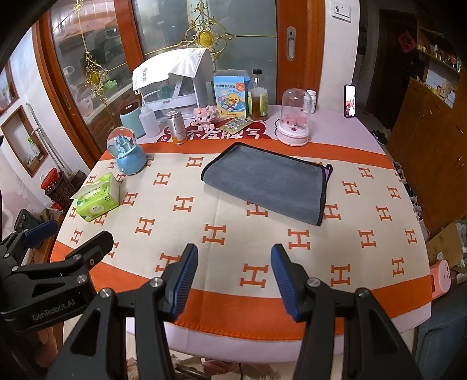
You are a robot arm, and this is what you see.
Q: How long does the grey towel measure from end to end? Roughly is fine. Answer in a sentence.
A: At full length, the grey towel measures close to 303 mm.
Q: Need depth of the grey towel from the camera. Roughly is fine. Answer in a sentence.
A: The picture puts the grey towel at a depth of 424 mm.
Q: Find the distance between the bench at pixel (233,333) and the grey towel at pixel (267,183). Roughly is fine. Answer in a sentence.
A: Taking depth into account, the bench and the grey towel are 333 mm apart.
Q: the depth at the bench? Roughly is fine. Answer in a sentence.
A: In camera coordinates, the bench has a depth of 246 mm.
